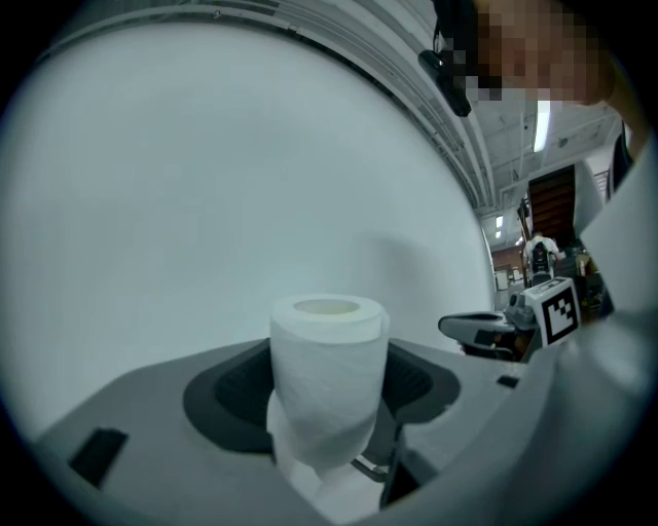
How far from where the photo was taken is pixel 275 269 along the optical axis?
16.2 cm

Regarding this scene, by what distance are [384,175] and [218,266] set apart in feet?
1.24

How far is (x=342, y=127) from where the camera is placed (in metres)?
0.29

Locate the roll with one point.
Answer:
(329, 371)

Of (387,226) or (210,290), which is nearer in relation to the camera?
(210,290)

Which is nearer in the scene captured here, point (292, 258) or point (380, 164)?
point (292, 258)

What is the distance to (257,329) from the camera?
14.0 centimetres

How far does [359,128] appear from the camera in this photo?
334 millimetres

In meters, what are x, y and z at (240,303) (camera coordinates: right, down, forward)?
(-0.087, 0.040, 0.137)

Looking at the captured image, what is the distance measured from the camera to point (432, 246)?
408 mm

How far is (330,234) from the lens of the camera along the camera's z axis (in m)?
0.21

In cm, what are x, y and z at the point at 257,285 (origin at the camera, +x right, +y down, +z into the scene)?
(-7.3, 2.3, 14.9)

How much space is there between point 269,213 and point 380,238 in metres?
0.19

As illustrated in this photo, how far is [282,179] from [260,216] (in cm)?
6.3

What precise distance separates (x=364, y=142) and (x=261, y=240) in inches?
14.33

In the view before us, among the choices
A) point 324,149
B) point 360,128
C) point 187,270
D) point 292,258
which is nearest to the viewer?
point 187,270

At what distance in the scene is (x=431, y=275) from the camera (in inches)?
14.24

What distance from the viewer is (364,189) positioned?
27.0 cm
